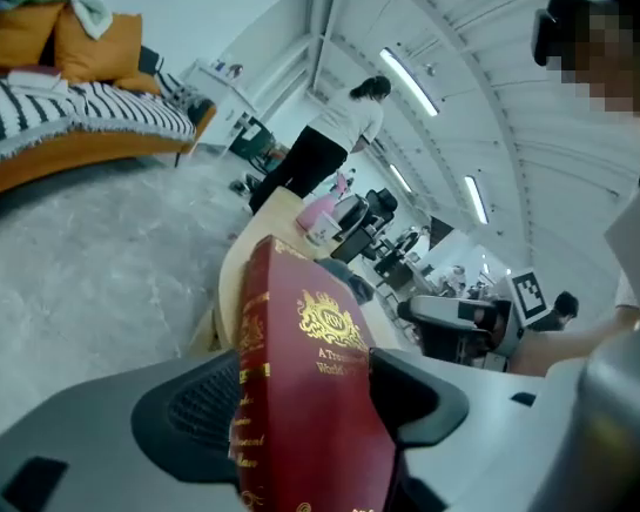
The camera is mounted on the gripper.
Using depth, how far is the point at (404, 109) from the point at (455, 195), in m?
2.355 m.
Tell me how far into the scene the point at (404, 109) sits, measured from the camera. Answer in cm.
284.6 cm.
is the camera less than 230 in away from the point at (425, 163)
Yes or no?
Yes.
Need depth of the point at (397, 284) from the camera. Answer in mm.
3112 mm.
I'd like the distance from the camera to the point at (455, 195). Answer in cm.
379.7 cm.
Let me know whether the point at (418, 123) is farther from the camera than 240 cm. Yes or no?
Yes.
